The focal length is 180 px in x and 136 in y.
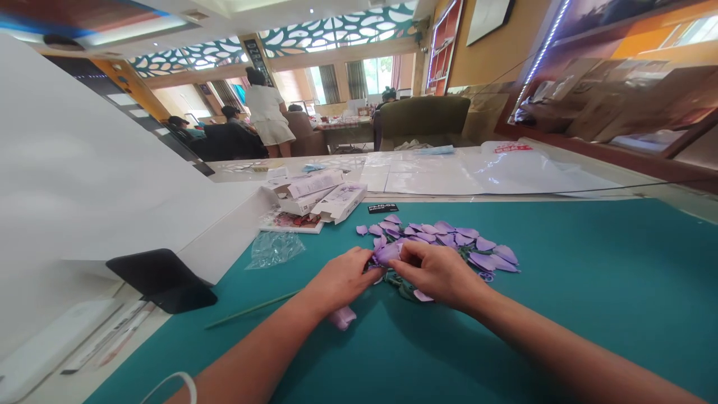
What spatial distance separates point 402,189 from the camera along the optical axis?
638 mm

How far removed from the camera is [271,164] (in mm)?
1068

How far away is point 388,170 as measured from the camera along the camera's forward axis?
2.681 ft

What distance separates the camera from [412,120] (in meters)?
1.518

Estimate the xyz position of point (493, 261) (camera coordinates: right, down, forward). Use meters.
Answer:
(0.264, 0.152, 0.345)

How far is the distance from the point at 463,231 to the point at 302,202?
431 mm

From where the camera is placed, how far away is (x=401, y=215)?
50.8cm

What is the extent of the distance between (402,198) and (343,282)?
1.406ft

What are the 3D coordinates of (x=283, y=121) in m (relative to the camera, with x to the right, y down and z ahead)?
(-0.939, -1.357, 2.227)

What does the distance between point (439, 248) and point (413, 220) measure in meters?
0.277

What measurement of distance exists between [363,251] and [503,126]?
5.142ft

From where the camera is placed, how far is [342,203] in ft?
1.621

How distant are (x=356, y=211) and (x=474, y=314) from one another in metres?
0.413

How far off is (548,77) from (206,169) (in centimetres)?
172.9

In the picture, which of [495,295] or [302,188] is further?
[302,188]

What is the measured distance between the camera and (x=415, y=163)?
852mm

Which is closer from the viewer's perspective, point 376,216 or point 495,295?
point 495,295

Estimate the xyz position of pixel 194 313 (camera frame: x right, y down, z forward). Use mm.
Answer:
(-296, 266, 318)

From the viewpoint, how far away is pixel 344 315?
237mm

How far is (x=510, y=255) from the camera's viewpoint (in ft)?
1.168

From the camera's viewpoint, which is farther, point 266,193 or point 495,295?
point 266,193
